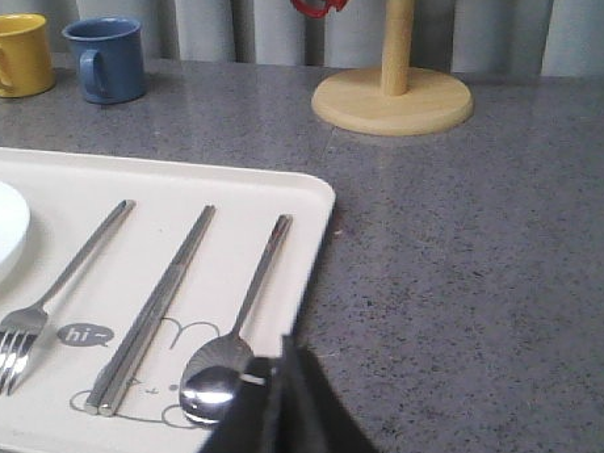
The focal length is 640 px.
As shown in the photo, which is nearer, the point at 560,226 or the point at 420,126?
the point at 560,226

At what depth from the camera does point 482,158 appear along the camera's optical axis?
0.525 meters

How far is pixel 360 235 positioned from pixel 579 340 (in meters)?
0.146

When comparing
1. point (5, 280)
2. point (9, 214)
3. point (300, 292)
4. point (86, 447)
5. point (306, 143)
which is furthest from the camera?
point (306, 143)

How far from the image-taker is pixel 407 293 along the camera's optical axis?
0.380 m

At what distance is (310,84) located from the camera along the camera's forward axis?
0.671 m

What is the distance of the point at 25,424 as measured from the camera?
0.298 m

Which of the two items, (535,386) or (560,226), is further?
(560,226)

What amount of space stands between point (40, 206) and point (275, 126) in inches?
8.56

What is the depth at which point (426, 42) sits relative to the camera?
709mm

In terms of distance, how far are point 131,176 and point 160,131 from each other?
0.089 m

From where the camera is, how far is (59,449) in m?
0.286

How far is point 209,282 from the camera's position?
388mm

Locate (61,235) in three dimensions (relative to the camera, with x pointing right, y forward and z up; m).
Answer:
(-0.163, 0.431, -0.006)

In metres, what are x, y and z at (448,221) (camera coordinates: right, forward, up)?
(0.099, 0.446, 0.004)

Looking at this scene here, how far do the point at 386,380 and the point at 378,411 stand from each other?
0.068 ft

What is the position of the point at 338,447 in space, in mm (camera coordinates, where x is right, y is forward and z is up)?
(4, 82, -28)

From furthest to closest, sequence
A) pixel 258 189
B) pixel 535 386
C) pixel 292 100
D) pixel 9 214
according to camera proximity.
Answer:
pixel 292 100 > pixel 258 189 > pixel 9 214 > pixel 535 386

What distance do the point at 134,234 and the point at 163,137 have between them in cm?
15.9

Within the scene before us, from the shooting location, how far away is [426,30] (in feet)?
2.306

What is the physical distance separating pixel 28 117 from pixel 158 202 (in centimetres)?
22.8

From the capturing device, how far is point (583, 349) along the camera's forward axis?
34.0 centimetres

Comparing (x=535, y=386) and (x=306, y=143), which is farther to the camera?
(x=306, y=143)
